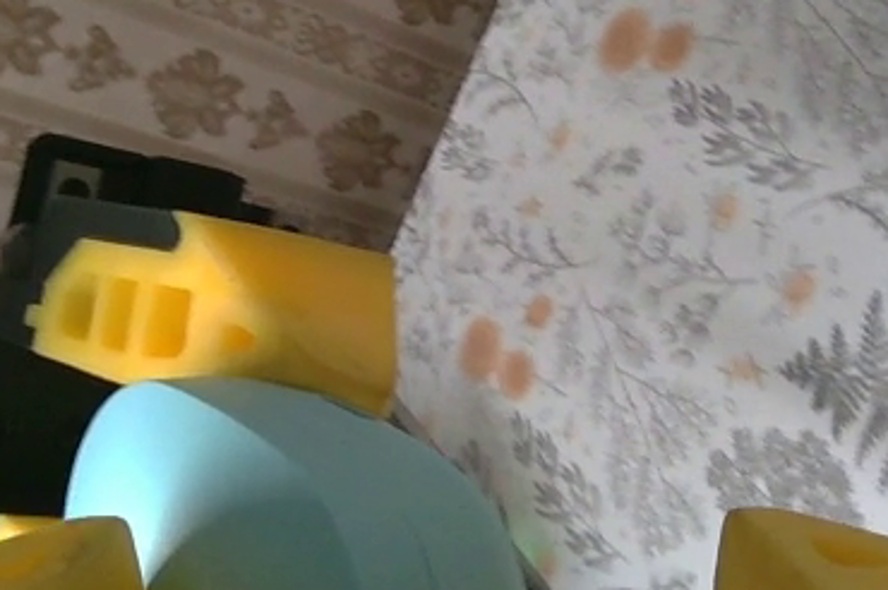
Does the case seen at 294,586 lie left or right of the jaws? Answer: left
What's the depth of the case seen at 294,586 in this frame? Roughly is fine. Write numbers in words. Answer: three inches
